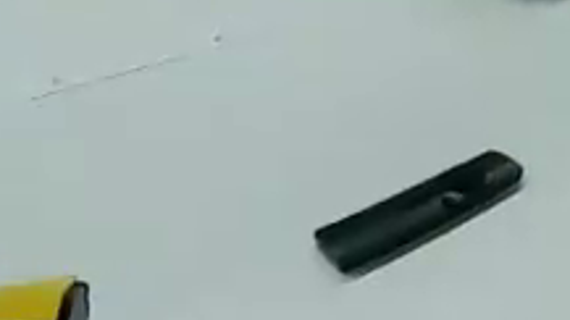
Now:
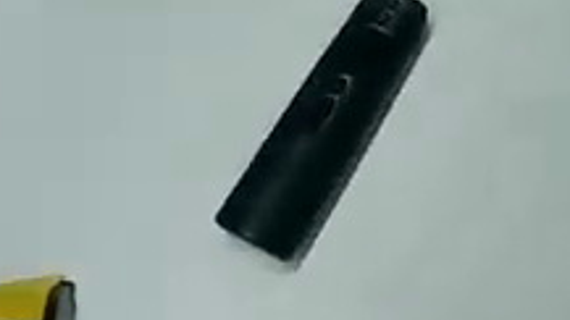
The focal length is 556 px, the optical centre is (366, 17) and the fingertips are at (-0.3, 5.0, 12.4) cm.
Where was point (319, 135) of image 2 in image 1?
[411, 215]
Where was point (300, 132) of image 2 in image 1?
[398, 209]
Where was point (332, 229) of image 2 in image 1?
[393, 268]
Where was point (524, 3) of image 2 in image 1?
out of view
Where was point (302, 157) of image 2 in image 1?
[393, 223]
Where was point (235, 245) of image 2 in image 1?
[316, 254]
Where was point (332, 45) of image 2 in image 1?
[447, 172]
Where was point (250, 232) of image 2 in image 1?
[335, 246]
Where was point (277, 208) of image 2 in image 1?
[360, 241]
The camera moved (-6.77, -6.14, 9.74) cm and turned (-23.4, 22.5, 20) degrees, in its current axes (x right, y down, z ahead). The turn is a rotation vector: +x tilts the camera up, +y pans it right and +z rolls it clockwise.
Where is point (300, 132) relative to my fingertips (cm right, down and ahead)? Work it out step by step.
In image 1: (398, 209)
Lens distortion: small
Without the rotation = (398, 209) rotated by (23.4, -22.5, -20) degrees = (203, -4)
Disparity in y = -4 - 132 = -136 px
Pixels from centre = -4 - 17 = -21 px
Depth = (focal length * move down - pixels from centre * move ahead) / disparity = (556 * (-6.14) - (-21) * 9.74) / (-136) = (-3413.84 - (-204.54)) / (-136) = -3209.3 / (-136) = 23.6 cm
Right of the camera = (x - centre x) * depth / focal length = (300 - 366) * 23.6 / 556 = -2.8 cm
Down from the camera = (y - centre y) * depth / focal length = (132 - 17) * 23.6 / 556 = 4.9 cm
Offset = (right, down, depth) - fingertips = (-2.8, 4.9, 23.6) - (-0.3, 5.0, 12.4) = (-2.5, -0.1, 11.2) cm
Would the fingertips close on that exact spot? no
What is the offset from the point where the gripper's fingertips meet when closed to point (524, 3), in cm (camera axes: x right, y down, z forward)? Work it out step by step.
In image 1: out of view, so can't triangulate
Depth by eye ~ 30.0 cm
Right of the camera ~ 8.8 cm
Down from the camera ~ -0.8 cm
Offset = (right, down, depth) - fingertips = (8.8, -0.8, 30.0) - (-0.3, 5.0, 12.4) = (9.1, -5.8, 17.6) cm
Would the fingertips close on that exact spot? no
